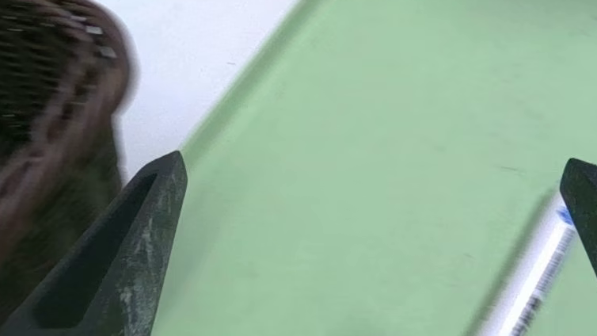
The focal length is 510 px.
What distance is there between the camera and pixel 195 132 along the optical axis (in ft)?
0.873

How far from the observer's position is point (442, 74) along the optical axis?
0.271 m

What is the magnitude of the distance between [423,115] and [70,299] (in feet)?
0.689

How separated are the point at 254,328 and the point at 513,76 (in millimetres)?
182

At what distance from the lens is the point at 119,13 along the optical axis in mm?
336

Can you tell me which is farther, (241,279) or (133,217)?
(241,279)

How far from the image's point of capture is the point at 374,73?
0.279m

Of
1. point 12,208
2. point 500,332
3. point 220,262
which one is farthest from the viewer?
point 220,262

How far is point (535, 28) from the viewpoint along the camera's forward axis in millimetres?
277

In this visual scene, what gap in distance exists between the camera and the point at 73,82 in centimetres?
16.5

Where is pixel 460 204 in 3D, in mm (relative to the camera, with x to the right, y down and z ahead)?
(75, 17, 231)

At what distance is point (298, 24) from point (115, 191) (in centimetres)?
14.5

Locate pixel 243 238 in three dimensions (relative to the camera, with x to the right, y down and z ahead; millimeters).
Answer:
(-25, 33, 241)

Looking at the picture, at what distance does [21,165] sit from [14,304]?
66mm

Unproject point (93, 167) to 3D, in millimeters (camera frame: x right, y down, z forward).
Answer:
(-70, 0, 180)

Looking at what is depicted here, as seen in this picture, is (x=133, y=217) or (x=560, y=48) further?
(x=560, y=48)

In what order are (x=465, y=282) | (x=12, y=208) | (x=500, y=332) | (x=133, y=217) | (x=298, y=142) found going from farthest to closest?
(x=298, y=142)
(x=465, y=282)
(x=500, y=332)
(x=12, y=208)
(x=133, y=217)

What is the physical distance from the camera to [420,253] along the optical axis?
0.223 m

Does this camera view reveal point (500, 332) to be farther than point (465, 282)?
No

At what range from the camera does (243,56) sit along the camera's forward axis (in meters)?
0.301

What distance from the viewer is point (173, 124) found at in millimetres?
284

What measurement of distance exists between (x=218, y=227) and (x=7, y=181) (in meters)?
0.107

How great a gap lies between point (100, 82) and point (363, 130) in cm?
13.4
